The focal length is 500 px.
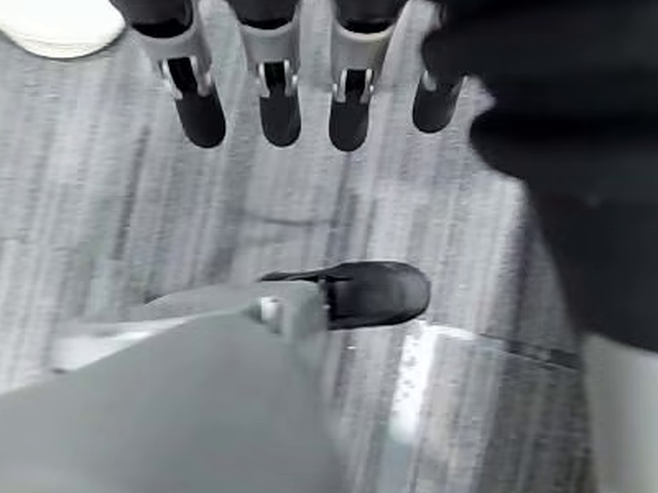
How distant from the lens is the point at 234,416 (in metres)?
0.138

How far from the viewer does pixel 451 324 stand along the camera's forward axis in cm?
55.4

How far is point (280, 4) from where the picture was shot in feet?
0.394

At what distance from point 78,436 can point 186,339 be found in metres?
0.065

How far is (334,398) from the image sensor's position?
56.0cm

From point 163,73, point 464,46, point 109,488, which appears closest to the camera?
point 464,46

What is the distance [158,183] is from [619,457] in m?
0.557

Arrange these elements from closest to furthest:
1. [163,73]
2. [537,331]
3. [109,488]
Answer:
[109,488], [163,73], [537,331]

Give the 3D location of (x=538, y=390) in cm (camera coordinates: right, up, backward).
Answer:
(22.1, -15.1, -55.0)

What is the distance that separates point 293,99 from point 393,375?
44.0 cm

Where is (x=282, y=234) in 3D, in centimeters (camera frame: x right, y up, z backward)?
(-5.4, 1.4, -56.0)

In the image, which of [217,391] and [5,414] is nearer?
[5,414]

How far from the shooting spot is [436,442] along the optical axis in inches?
21.85

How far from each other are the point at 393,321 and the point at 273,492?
1.373 feet

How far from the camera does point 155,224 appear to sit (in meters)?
0.565

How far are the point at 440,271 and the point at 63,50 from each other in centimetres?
49.2

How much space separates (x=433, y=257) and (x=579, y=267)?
497 millimetres

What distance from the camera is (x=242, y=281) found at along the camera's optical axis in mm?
560

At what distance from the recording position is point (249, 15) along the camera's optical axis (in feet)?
0.417

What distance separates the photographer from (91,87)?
566 mm

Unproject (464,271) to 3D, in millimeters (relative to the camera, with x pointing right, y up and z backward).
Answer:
(147, -27, -553)

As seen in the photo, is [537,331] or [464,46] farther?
[537,331]
